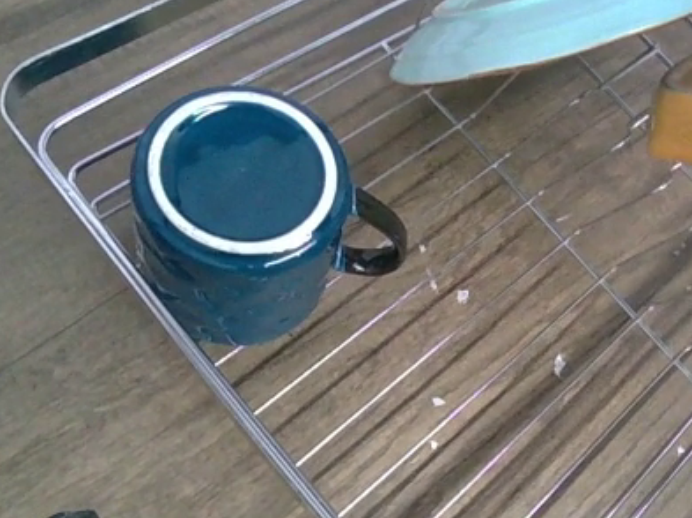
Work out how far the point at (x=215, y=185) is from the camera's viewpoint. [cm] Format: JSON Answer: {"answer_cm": 26.6}
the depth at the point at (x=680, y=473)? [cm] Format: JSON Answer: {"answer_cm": 36.1}
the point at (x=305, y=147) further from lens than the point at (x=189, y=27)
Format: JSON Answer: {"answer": false}
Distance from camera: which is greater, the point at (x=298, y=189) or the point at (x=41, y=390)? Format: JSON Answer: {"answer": "point at (x=41, y=390)"}
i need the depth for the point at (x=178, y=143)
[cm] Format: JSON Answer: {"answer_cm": 26.8}
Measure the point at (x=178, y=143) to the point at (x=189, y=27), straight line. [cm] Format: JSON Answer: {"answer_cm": 19.6}
